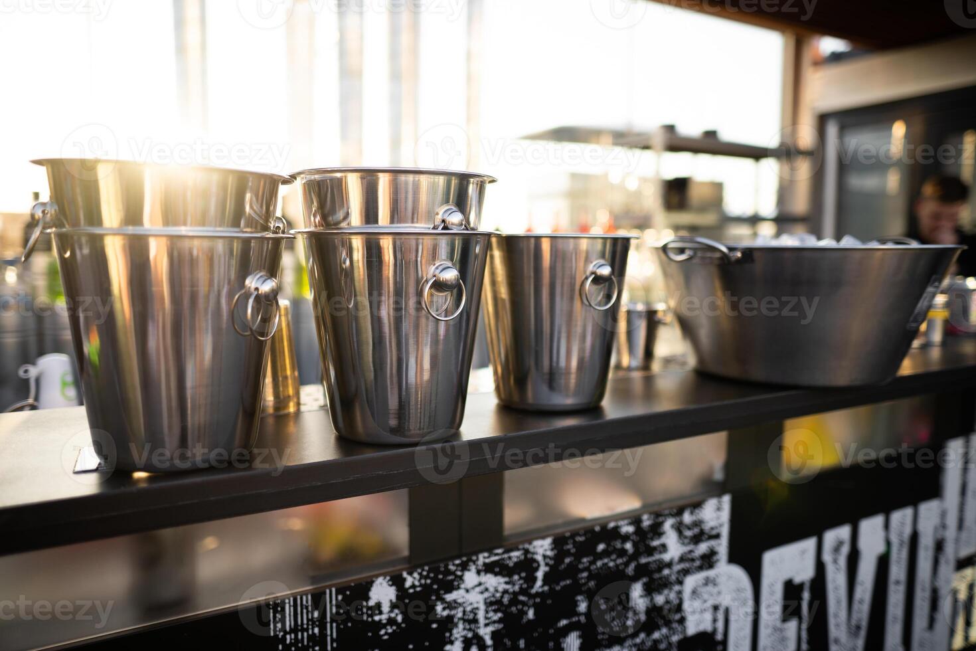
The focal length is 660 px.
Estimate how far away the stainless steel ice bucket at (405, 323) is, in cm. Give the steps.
Endpoints: (392, 228), (392, 445)
Actual span ≈ 23.1 cm
Apparent span = 445 - 228 = 217 px
Distance = focal length · actual span / apparent span = 660 · 23.1 / 217 = 70.3 cm
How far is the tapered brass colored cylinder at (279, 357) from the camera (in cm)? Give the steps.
Endpoints: (281, 299), (281, 415)
Actual span ≈ 15.3 cm
Apparent span = 415 - 299 = 116 px
Distance = focal length · actual span / apparent span = 660 · 15.3 / 116 = 87.1 cm
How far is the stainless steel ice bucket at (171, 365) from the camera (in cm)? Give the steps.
Endpoints: (166, 229), (166, 472)
Actual span ≈ 21.9 cm
Apparent span = 472 - 229 = 243 px
Distance = focal length · actual span / apparent span = 660 · 21.9 / 243 = 59.5 cm
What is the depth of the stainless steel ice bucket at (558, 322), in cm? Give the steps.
Endpoints: (558, 234), (558, 412)
Actual span ≈ 23.3 cm
Apparent span = 412 - 234 = 178 px
Distance = focal length · actual span / apparent span = 660 · 23.3 / 178 = 86.4 cm
